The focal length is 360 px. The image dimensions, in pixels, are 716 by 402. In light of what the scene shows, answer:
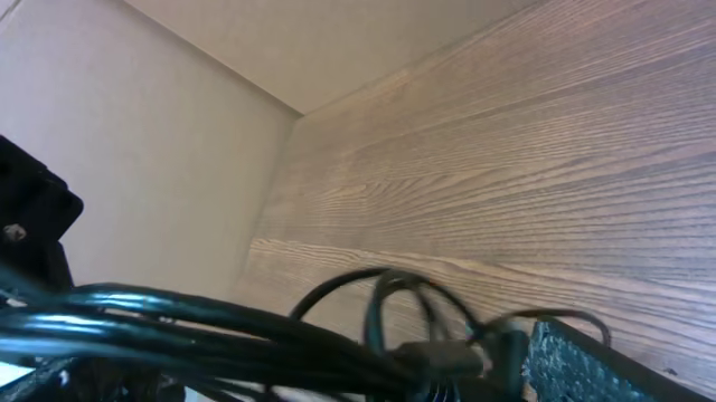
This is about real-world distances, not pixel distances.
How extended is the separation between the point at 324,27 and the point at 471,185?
0.43 metres

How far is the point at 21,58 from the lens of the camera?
0.77 m

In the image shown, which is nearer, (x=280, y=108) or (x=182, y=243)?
(x=182, y=243)

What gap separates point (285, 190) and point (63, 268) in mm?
822

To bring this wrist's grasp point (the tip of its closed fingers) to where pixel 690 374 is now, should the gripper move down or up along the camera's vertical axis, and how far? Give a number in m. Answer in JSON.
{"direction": "down", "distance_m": 0.090}

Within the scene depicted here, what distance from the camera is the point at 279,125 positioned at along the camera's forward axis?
108.0 cm

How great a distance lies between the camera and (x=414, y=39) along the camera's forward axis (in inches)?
25.41

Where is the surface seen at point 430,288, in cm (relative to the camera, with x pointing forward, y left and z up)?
(45.7, -9.4, -11.3)

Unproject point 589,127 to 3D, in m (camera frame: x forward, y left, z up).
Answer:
(0.381, -0.247, 0.075)

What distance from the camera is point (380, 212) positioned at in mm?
607

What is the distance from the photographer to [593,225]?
0.34m

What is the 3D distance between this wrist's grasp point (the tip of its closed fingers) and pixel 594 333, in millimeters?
309

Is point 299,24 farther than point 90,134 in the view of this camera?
No

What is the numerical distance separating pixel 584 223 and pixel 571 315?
0.09m

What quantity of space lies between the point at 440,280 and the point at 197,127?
0.78 metres

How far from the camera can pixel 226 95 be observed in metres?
1.00

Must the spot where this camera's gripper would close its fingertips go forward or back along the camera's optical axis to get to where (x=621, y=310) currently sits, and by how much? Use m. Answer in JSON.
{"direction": "forward", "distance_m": 0.206}

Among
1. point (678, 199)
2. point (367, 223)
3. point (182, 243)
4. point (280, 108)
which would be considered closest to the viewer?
point (678, 199)

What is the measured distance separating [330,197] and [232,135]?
417 mm

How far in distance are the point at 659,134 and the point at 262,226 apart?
868 mm

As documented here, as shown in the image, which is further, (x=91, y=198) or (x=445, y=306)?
(x=91, y=198)

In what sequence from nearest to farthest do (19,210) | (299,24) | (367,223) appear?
(19,210) → (367,223) → (299,24)

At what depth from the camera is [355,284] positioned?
58.6 centimetres

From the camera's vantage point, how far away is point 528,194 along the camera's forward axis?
40.7cm

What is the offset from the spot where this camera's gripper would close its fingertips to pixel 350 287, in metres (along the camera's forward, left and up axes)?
(0.499, 0.007, -0.110)

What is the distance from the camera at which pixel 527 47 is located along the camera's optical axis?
1.606 feet

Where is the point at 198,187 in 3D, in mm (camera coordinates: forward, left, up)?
(950, 410, 32)
